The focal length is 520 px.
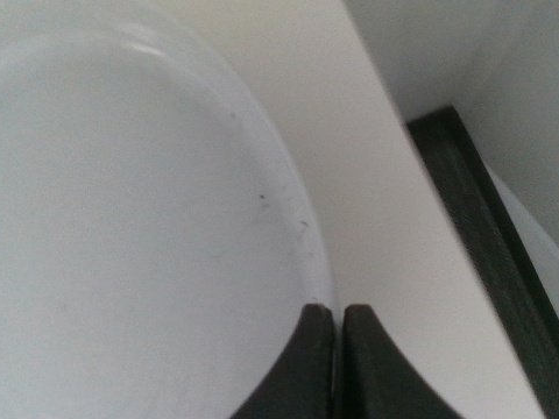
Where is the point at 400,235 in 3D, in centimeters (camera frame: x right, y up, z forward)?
(3.8, -0.8, 16.4)

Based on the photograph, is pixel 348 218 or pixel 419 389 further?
pixel 348 218

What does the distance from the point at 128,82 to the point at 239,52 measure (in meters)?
0.037

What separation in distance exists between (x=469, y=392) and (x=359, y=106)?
94 mm

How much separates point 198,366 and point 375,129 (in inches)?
3.54

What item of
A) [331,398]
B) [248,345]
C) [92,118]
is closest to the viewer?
[331,398]

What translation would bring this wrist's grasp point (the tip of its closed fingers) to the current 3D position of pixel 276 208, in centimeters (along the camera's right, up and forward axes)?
(-1.3, 3.3, 3.6)

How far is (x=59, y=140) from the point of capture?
176 mm

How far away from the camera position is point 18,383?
17.5cm

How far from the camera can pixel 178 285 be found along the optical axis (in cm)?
16.0

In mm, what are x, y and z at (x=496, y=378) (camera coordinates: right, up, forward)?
(65, -51, 156)

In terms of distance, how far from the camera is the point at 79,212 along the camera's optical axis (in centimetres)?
17.1

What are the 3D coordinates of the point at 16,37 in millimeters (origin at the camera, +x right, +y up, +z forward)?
(-89, 58, 182)

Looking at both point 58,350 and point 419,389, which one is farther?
point 58,350

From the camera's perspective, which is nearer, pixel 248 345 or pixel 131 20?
pixel 248 345

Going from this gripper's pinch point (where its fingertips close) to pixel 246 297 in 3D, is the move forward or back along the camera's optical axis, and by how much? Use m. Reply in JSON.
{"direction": "forward", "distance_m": 0.035}

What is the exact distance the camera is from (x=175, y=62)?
0.550 feet

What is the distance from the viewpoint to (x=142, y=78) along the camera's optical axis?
17.0 centimetres

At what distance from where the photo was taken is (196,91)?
0.540 feet

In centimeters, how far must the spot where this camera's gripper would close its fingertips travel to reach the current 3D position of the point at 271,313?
3.6

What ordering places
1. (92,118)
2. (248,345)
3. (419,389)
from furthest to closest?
(92,118) → (248,345) → (419,389)

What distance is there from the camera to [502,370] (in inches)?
6.14

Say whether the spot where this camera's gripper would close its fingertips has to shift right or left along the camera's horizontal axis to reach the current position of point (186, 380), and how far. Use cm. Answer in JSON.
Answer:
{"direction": "left", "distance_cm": 3.9}

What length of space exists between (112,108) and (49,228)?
4.4 centimetres

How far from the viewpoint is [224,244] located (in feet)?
0.514

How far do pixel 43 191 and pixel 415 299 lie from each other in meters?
0.125
